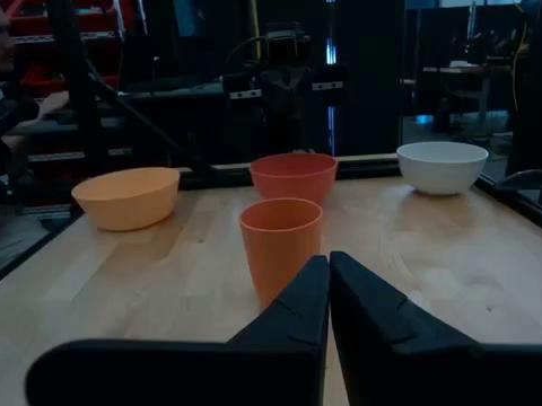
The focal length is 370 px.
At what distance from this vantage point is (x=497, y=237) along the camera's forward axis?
47.5 cm

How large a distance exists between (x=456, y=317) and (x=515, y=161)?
311.1 cm

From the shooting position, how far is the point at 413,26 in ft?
12.077

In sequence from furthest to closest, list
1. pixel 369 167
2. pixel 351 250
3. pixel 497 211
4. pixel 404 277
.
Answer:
pixel 369 167, pixel 497 211, pixel 351 250, pixel 404 277

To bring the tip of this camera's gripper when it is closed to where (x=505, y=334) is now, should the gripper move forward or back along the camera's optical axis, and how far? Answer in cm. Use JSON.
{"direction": "forward", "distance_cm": 20.2}

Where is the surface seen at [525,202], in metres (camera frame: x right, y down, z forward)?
(0.389, -0.001, 0.535)

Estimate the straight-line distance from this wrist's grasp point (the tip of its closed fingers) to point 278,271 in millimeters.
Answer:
232

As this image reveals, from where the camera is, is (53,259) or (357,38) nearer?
(53,259)

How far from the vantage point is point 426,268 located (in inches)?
16.45

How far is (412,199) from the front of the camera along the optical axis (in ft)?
2.035

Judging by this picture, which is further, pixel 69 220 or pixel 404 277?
pixel 69 220

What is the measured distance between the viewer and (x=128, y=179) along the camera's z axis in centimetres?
66.5

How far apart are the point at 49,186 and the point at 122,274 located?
0.453m

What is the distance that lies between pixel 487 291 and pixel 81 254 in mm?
516

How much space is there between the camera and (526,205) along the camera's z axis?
524 millimetres

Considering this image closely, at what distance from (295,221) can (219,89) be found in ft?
2.786

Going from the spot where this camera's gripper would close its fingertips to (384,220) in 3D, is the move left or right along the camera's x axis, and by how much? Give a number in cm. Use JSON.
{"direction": "right", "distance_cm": 15.8}

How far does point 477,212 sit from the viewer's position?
1.807 feet

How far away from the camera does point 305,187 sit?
525 mm

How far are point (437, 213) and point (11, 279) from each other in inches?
23.62

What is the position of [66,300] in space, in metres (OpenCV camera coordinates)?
(-0.230, 0.110, 0.420)

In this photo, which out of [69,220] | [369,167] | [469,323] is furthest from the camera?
[369,167]

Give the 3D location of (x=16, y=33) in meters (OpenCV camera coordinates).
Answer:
(-1.333, -0.891, 1.973)

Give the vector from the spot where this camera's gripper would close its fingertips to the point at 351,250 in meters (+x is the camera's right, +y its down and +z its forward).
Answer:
(0.090, 0.044, 0.364)

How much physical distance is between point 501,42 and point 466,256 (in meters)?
3.993

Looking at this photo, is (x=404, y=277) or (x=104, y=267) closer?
(x=404, y=277)

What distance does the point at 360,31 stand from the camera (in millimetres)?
2356
